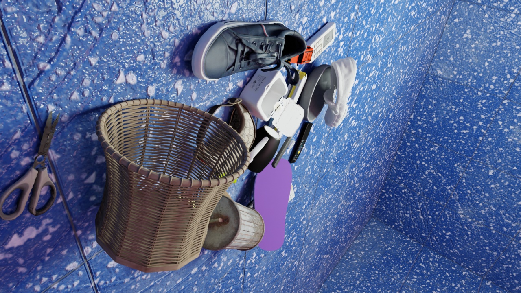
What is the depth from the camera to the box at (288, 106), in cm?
101.5
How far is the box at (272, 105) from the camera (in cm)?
91.3
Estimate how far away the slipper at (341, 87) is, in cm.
111.8
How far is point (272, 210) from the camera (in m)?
1.064
